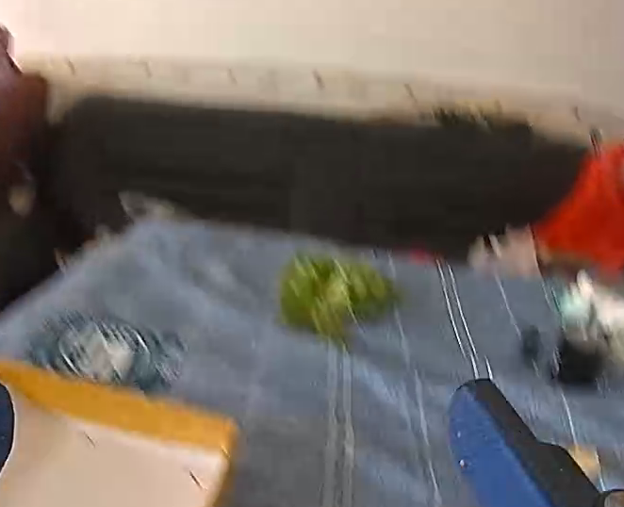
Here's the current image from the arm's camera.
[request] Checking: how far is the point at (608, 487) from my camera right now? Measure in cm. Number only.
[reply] 41.9
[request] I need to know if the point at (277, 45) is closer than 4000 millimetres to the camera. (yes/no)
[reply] yes
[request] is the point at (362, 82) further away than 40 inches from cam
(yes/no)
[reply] yes
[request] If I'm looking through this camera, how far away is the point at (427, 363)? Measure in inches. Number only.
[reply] 23.3
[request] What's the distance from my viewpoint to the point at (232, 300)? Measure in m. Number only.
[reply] 0.678
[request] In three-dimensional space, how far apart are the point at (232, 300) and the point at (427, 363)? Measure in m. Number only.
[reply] 0.239
